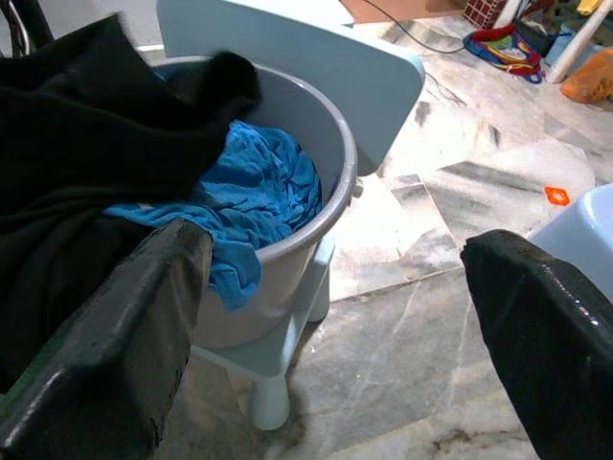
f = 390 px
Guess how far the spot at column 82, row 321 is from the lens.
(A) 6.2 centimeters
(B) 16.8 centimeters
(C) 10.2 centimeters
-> A
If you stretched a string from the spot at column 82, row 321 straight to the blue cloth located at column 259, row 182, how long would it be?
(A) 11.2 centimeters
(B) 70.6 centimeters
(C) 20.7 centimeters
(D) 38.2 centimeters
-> D
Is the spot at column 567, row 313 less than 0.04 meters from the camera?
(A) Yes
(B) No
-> B
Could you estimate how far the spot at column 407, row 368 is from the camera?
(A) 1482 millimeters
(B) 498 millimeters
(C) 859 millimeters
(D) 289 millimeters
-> C
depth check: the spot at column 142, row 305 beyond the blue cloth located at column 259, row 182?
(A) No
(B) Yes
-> A
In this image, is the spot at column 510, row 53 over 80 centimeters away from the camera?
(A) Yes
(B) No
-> A
